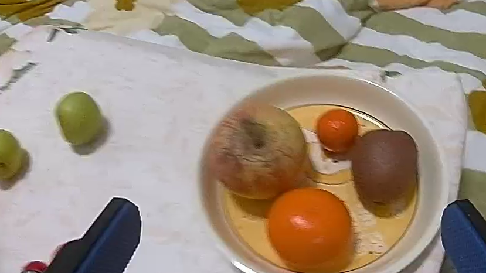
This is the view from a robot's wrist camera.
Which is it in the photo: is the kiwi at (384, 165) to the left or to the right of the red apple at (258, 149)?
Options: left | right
right
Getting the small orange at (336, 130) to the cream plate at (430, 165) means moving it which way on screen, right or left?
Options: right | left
right
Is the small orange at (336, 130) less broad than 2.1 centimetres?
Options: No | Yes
No
